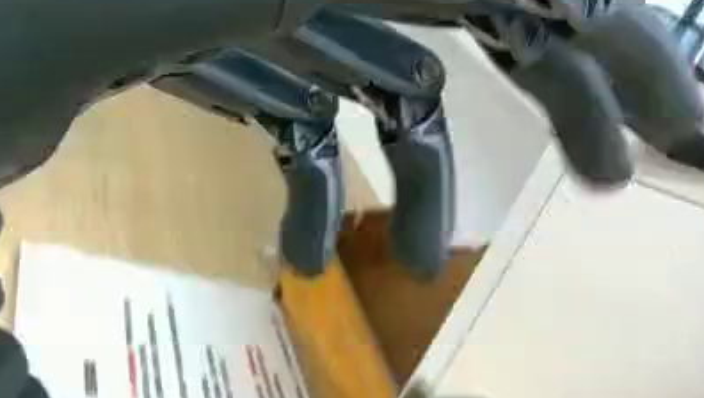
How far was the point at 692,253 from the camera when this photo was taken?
31.4 cm

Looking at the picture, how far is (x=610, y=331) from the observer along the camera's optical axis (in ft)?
1.06

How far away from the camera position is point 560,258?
0.961 feet

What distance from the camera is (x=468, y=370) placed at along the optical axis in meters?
0.31

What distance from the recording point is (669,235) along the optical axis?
11.97 inches

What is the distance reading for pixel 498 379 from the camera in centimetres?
31.5

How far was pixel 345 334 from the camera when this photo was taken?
0.46 meters

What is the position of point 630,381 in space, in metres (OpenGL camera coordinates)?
(0.130, -0.086, -0.342)

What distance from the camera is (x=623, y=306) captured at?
1.038 ft

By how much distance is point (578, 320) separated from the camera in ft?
1.02
